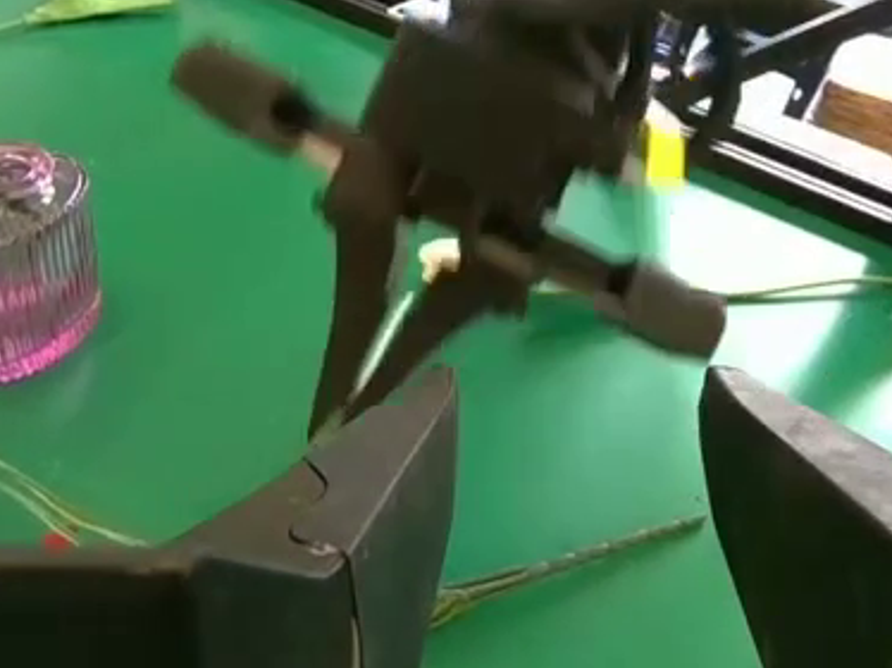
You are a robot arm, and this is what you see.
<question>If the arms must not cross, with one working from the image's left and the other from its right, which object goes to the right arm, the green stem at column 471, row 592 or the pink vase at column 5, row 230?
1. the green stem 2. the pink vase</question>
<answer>1.</answer>
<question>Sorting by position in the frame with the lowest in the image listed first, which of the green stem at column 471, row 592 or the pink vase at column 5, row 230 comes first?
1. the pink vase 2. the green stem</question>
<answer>2.</answer>
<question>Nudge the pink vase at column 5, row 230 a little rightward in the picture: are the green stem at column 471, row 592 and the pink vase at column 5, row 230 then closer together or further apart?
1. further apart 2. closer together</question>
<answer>2.</answer>
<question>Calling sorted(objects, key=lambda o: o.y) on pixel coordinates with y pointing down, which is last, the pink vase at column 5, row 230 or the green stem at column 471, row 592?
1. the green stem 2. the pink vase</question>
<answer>1.</answer>
